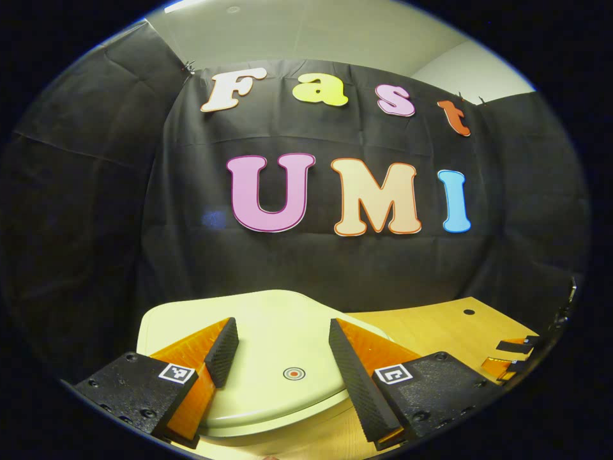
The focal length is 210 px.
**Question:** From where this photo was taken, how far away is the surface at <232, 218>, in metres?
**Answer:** About 0.650m.

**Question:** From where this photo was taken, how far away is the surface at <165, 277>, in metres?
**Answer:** About 0.615m.

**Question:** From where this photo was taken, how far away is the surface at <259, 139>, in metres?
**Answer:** About 0.632m.

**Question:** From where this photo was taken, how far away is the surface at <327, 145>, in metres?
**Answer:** About 0.649m.

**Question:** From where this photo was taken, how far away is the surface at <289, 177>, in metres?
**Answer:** About 0.636m.

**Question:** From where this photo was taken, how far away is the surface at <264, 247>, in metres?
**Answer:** About 0.661m.

